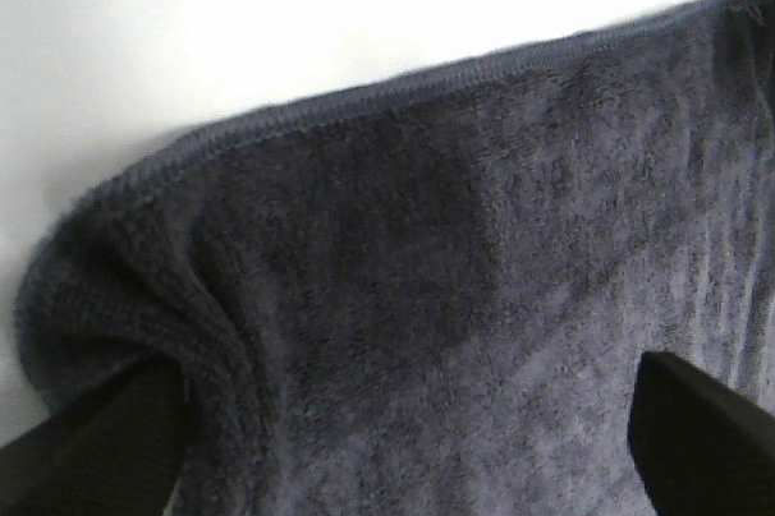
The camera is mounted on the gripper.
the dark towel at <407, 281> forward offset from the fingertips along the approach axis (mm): 39
